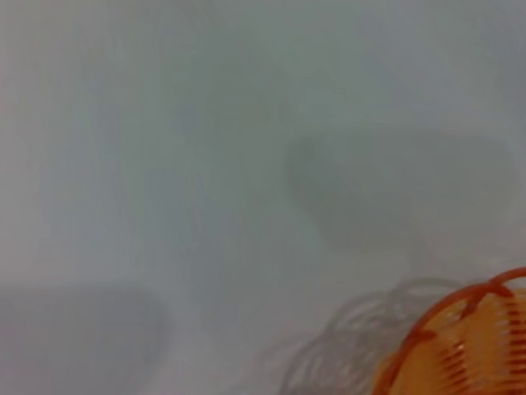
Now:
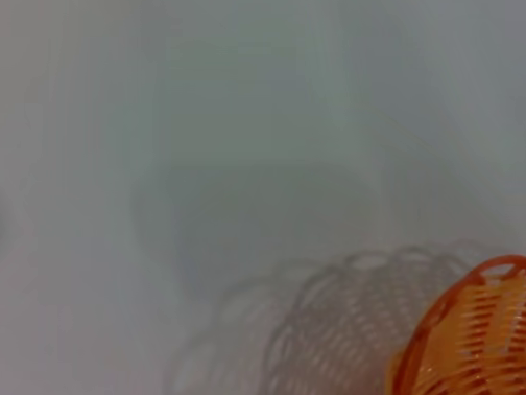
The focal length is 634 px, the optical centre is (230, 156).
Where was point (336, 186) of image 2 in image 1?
[492, 160]
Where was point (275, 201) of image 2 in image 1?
[441, 197]
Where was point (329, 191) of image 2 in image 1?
[487, 168]
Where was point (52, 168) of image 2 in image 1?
[253, 243]
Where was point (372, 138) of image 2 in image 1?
[507, 100]
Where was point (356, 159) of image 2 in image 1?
[500, 127]
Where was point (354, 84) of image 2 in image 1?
[471, 57]
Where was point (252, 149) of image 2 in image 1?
[403, 160]
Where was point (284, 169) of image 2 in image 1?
[438, 165]
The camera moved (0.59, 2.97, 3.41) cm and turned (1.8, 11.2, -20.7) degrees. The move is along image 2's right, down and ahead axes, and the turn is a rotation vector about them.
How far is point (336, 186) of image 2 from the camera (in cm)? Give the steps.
Match in image 1: (492, 160)
Lens distortion: small
With the camera's turn undone = (492, 160) rotated by (-1.8, -11.2, 20.7) degrees = (339, 245)
Parallax in y = 245 - 186 = 59 px
Pixels from centre = 245 - 156 = 89 px
Depth = (focal length * move down - pixels from centre * move ahead) / parallax = (634 * 2.97 - 89 * 3.41) / 59 = (1882.98 - 303.49) / 59 = 1579.49 / 59 = 26.8 cm
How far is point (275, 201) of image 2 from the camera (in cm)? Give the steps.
Match in image 1: (441, 197)
Lens distortion: small
With the camera's turn undone = (441, 197) rotated by (-1.8, -11.2, 20.7) degrees = (283, 262)
Parallax in y = 262 - 201 = 61 px
Pixels from centre = 262 - 156 = 106 px
Depth = (focal length * move down - pixels from centre * move ahead) / parallax = (634 * 2.97 - 106 * 3.41) / 61 = (1882.98 - 361.46) / 61 = 1521.52 / 61 = 24.9 cm
